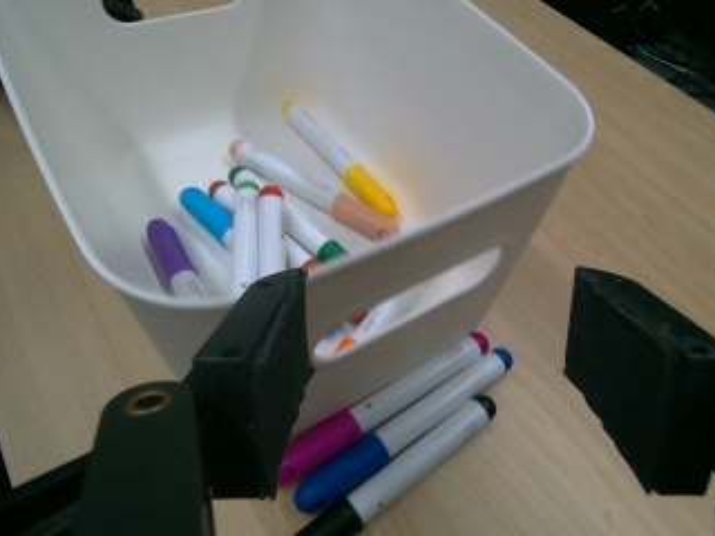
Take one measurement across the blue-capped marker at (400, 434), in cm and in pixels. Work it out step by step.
Physical size ≈ 13.0 cm
Opposite edges: (298, 504), (510, 359)
Size in pixels = √((510 - 298)² + (504 - 359)²) = 257 px
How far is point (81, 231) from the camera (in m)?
0.125
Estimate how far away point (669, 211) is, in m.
0.374
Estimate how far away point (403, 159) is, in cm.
32.2
